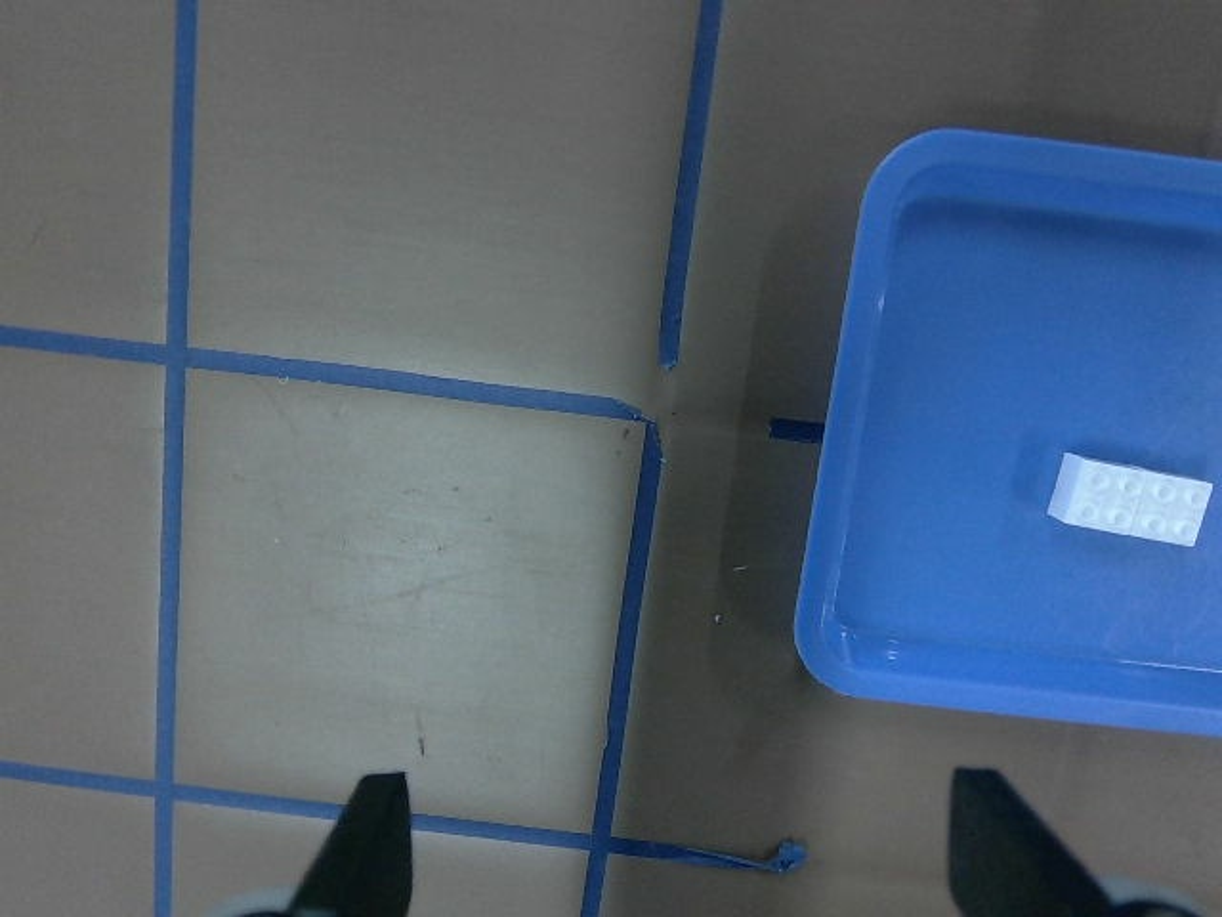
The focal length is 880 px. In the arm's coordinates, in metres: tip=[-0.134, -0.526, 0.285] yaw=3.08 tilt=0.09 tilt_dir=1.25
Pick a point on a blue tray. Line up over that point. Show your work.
Blue tray: at (1033, 314)
Spot straight below the gripper: (653, 467)
Error right in the picture ≈ 0.184 m
Error up in the picture ≈ 0.074 m
Picture right, in the arm's axes = (cos(yaw), sin(yaw)) = (cos(3.08), sin(3.08)) = (-0.998, 0.062)
Picture up, in the arm's axes = (-sin(yaw), cos(yaw)) = (-0.062, -0.998)
Move = error right × picture right + error up × picture up = 0.184 × (-0.998, 0.062) + 0.074 × (-0.062, -0.998) = (-0.188, -0.062) m
Goal = tip + move = (-0.134, -0.526) + (-0.188, -0.062) = (-0.322, -0.588) m
Distance to move = √((-0.188)² + (-0.062)²) = 0.198 m
Lined up to begin with (within 0.02 m)? 0.198 ≥ 0.02, so no
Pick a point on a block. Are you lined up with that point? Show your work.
Block: at (1096, 495)
Spot straight below the gripper: (653, 467)
Error right in the picture ≈ 0.212 m
Error up in the picture ≈ -0.012 m
Picture right, in the arm's axes = (cos(yaw), sin(yaw)) = (cos(3.08), sin(3.08)) = (-0.998, 0.062)
Picture up, in the arm's axes = (-sin(yaw), cos(yaw)) = (-0.062, -0.998)
Move = error right × picture right + error up × picture up = 0.212 × (-0.998, 0.062) + (-0.012) × (-0.062, -0.998) = (-0.211, 0.025) m
Goal = tip + move = (-0.134, -0.526) + (-0.211, 0.025) = (-0.345, -0.501) m
Distance to move = √((-0.211)² + 0.025²) = 0.212 m
Lined up (within 0.02 m)? 0.212 ≥ 0.02, so no
